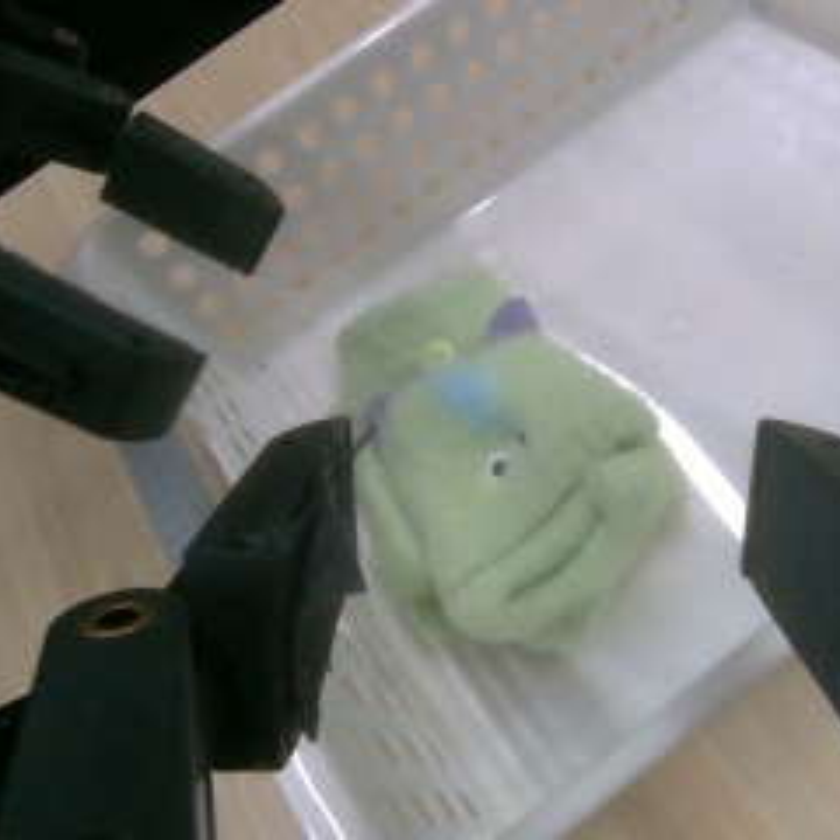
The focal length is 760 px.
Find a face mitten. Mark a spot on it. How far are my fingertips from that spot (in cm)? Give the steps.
Where the fingertips would meet: pixel (541, 464), depth ~ 11.2 cm
Face mitten: pixel (516, 470), depth ~ 19.4 cm
Ahead = object depth - fingertip depth = 19.4 - 11.2 = 8.2 cm
Right of the fingertips ~ 0.0 cm
Down from the fingertips ~ 0.6 cm
Total distance = sqrt(ahead**2 + right**2 + down**2) = sqrt(8.2**2 + 0.0**2 + 0.6**2) = 8.2 cm
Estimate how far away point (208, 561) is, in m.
0.067
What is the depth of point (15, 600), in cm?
27.7
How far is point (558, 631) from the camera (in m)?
0.192
